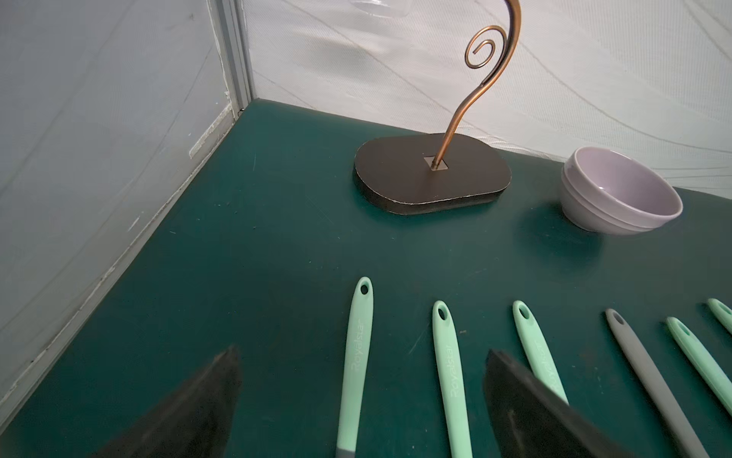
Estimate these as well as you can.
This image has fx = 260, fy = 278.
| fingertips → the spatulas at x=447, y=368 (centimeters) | 12.7 |
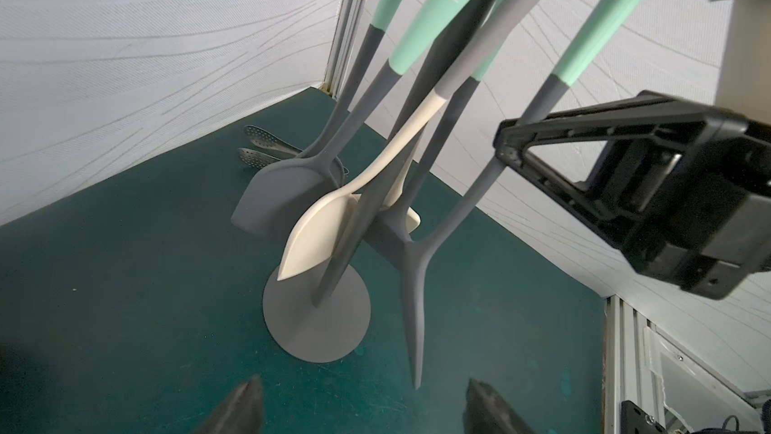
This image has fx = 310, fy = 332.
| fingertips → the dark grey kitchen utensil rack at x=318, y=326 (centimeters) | 28.7 |
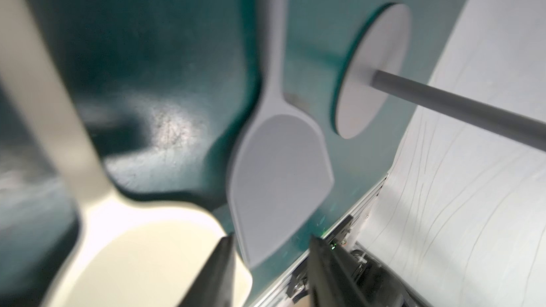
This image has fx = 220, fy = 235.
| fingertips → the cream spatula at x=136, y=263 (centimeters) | 8.0 |
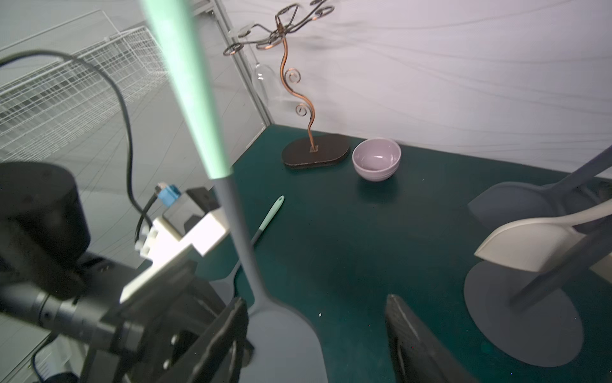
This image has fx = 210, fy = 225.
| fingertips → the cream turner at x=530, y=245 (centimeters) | 30.6 |
